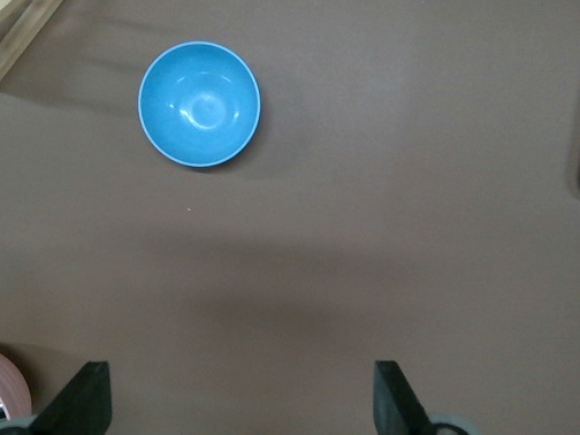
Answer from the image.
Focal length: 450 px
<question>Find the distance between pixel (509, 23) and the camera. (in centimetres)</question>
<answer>Roughly 51.0 centimetres</answer>
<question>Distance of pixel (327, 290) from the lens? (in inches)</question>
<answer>Roughly 22.0 inches</answer>
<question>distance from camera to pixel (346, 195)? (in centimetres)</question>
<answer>Roughly 54.1 centimetres</answer>
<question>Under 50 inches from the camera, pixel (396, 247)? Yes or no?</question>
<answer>Yes</answer>
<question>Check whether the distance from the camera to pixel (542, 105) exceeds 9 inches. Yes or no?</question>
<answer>Yes</answer>
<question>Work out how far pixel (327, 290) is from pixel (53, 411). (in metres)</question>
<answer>Roughly 0.457 metres</answer>
